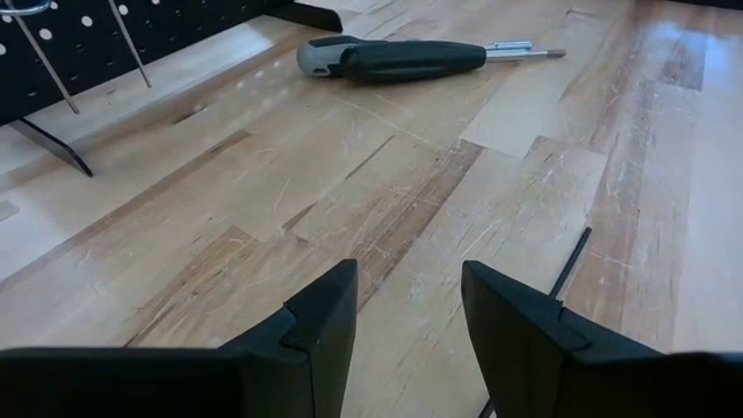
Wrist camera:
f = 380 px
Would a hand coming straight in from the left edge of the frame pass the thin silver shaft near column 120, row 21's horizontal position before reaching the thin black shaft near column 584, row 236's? yes
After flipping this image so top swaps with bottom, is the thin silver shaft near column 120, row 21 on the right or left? left
